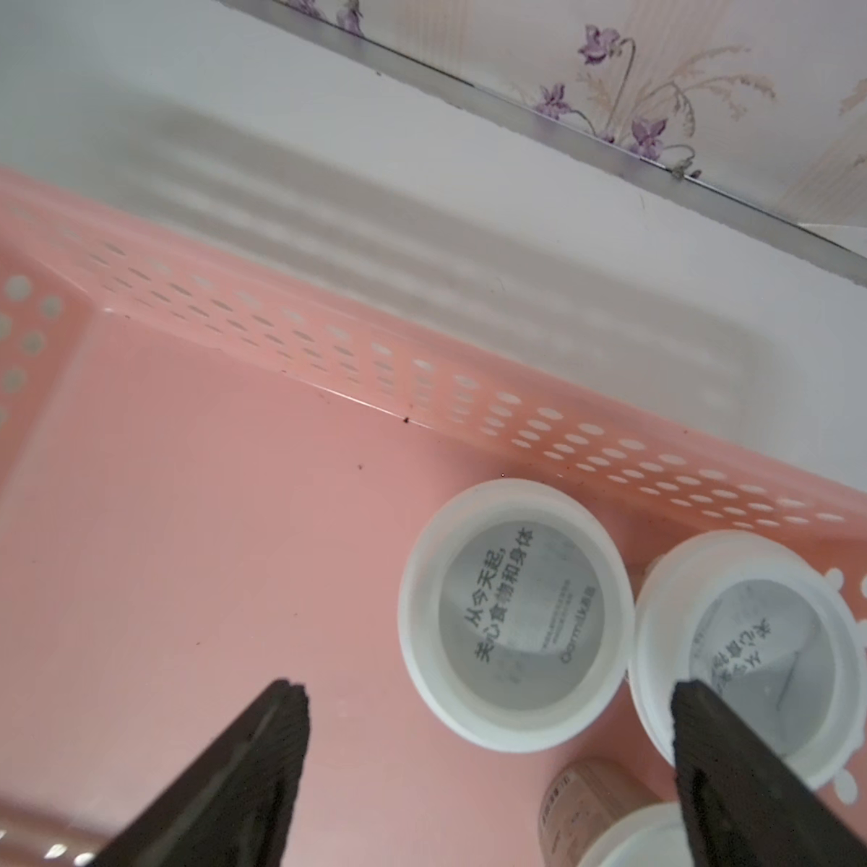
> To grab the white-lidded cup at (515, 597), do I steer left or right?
right
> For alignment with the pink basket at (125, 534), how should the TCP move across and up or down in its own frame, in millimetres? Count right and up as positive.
(-145, -37)
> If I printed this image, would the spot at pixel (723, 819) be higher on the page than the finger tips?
no
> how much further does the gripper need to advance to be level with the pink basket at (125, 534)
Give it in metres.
0.098
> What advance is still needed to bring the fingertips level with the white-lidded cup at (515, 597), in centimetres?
4.5
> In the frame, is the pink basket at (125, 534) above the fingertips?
yes
